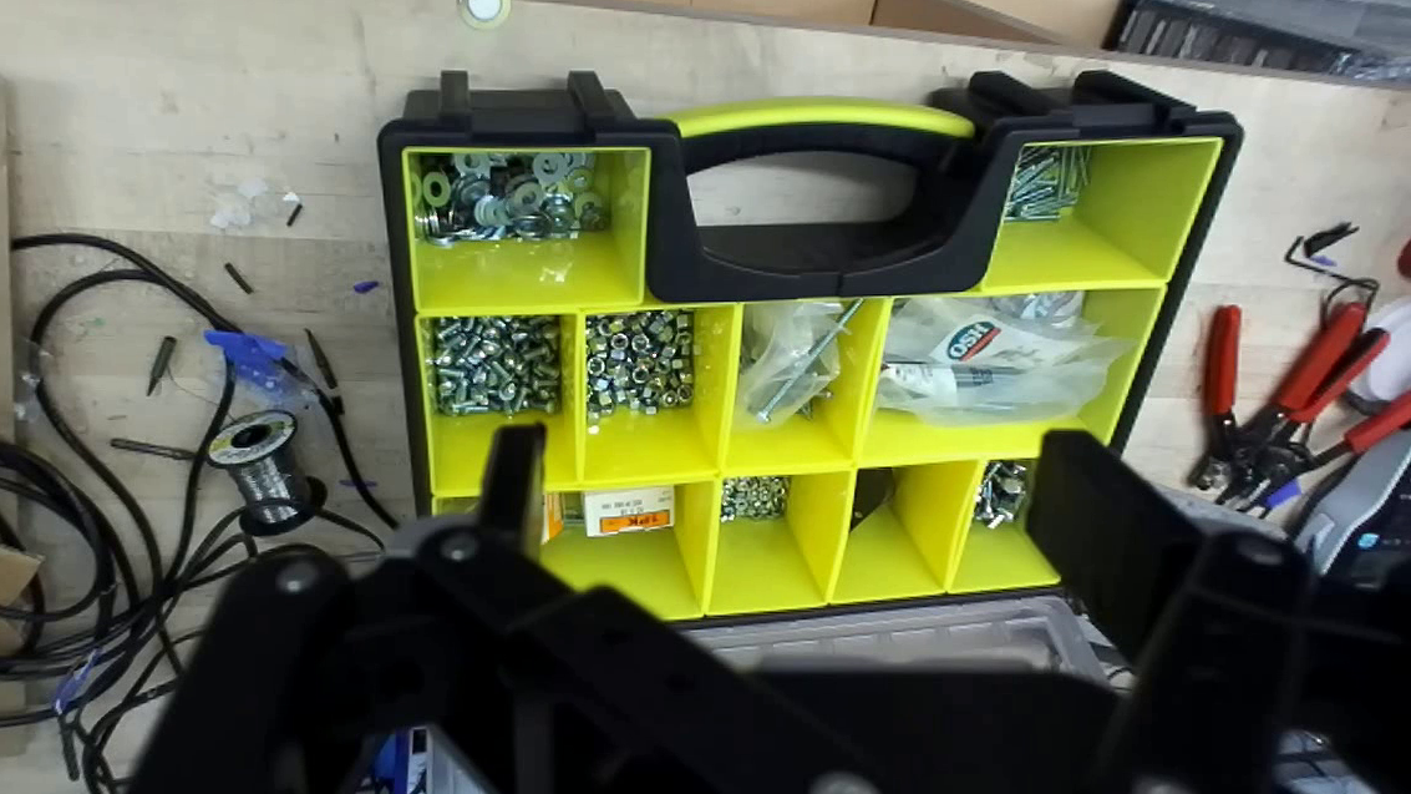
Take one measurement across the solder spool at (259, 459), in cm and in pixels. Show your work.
Physical size ≈ 7.4 cm
Endpoints: (242, 417), (288, 530)
Size in the image = √((288 − 242)² + (530 − 417)²) = 122 px
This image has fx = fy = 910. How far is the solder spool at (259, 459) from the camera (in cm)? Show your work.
Depth = focal length × physical size / size in the image = 910 × 7.4 / 122 = 55.2 cm
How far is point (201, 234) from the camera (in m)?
0.503
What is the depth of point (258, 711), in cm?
8.6
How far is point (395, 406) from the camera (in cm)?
57.9
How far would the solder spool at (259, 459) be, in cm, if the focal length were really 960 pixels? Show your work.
Depth = focal length × physical size / size in the image = 960 × 7.4 / 122 = 58.2 cm
